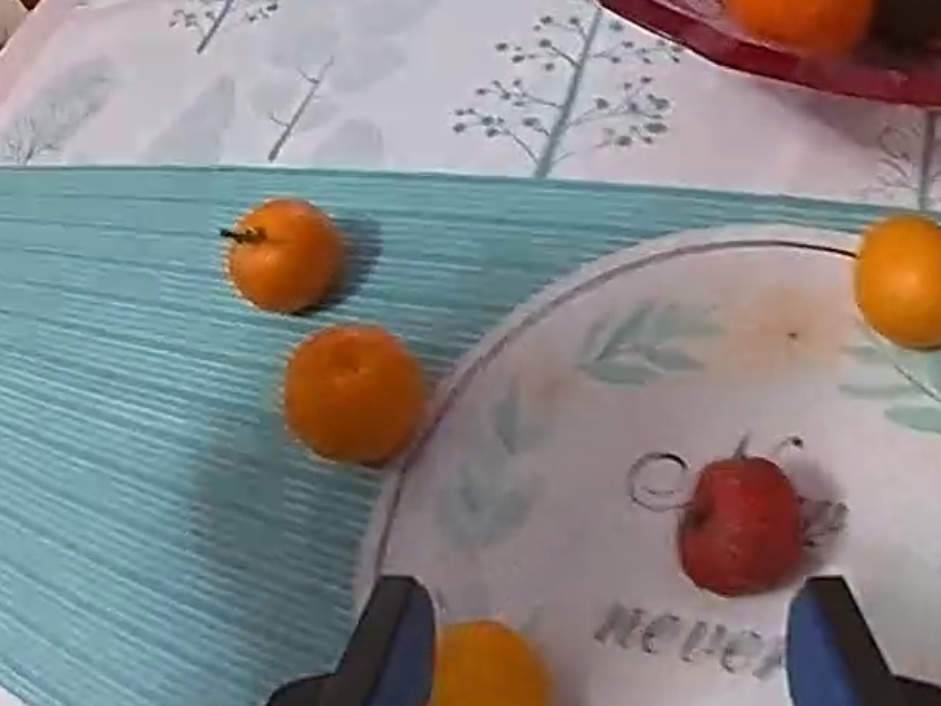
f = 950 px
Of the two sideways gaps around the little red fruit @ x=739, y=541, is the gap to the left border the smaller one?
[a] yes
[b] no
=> b
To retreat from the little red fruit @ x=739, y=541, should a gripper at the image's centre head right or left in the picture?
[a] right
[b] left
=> b
